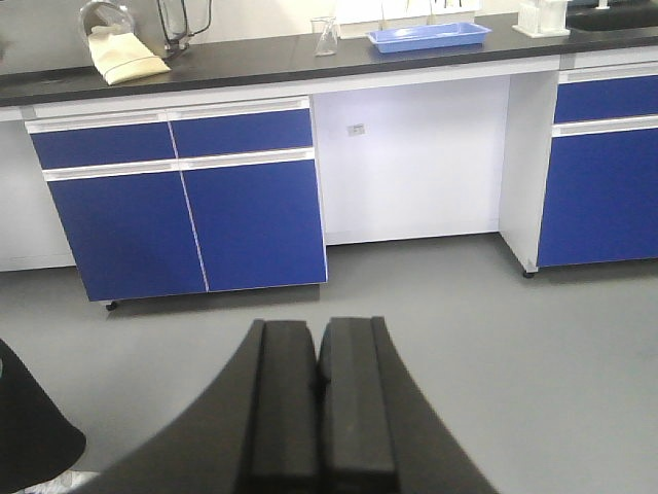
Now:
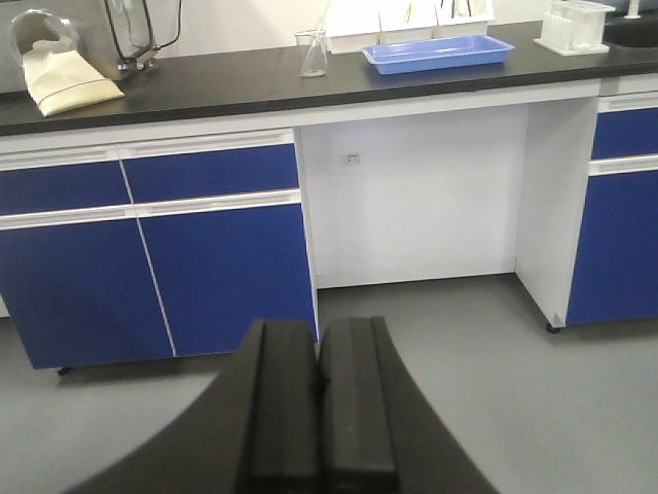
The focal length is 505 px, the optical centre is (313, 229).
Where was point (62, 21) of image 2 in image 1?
[121, 8]
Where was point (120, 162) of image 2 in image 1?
[168, 123]
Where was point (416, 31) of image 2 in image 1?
[413, 19]
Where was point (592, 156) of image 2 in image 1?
[555, 121]
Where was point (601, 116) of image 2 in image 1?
[561, 87]
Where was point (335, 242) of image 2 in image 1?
[343, 203]
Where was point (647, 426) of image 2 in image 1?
[599, 344]
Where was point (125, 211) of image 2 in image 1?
[171, 165]
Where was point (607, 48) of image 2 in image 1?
[568, 32]
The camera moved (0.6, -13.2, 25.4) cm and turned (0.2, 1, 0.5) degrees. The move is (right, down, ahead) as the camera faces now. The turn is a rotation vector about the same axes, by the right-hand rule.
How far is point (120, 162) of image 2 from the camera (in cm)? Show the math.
Same point in image 1: (168, 123)
Lens distortion: small
Corrected for the turn = (168, 123) rotated by (-0.2, -1, -0.5) degrees = (158, 126)
Shift in x = 158 - 120 = 38 px
Pixels from centre = 158 - 313 = -155 px
Depth = (focal length * move right - pixels from centre * move ahead) / shift = (505 * 0.6 - (-155) * 25.4) / 38 = (303 - (-3937)) / 38 = 4240 / 38 = 111.6 cm
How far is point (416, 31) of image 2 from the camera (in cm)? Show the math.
Same point in image 1: (413, 19)
Lens distortion: small
Corrected for the turn = (413, 19) rotated by (-0.2, -1, -0.5) degrees = (402, 21)
Shift in x = 402 - 416 = -14 px
Pixels from centre = 402 - 313 = 89 px
Depth = (focal length * move right - pixels from centre * move ahead) / shift = (505 * 0.6 - 89 * 25.4) / (-14) = (303 - 2260.6) / (-14) = -1957.6 / (-14) = 139.8 cm
